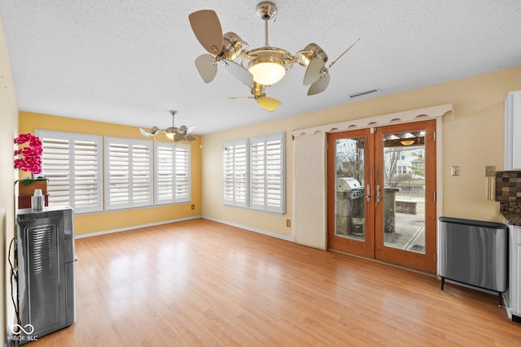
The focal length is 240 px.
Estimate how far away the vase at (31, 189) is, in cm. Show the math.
Edge pixels: (18, 188), (47, 187)
Real span ~ 29.7 cm
Apparent span = sqrt((47 - 18)**2 + (188 - 187)**2) = 29 px
Depth = focal length * real span / apparent span = 240 * 29.7 / 29 = 245.8 cm
